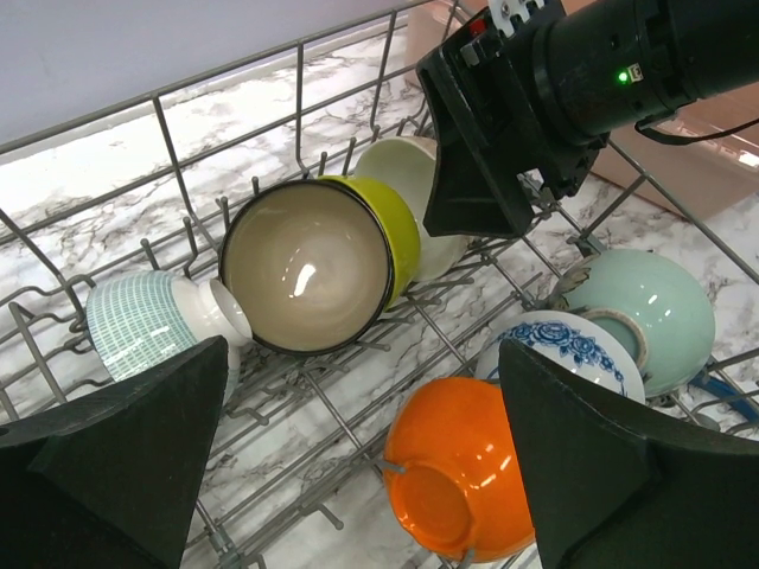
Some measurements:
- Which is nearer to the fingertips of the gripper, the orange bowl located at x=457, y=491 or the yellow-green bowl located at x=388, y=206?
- the orange bowl
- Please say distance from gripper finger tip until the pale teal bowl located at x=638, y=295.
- 25.4 centimetres
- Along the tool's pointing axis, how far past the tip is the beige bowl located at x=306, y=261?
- 16.4 centimetres
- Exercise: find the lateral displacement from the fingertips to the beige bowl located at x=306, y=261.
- left 5.2 centimetres
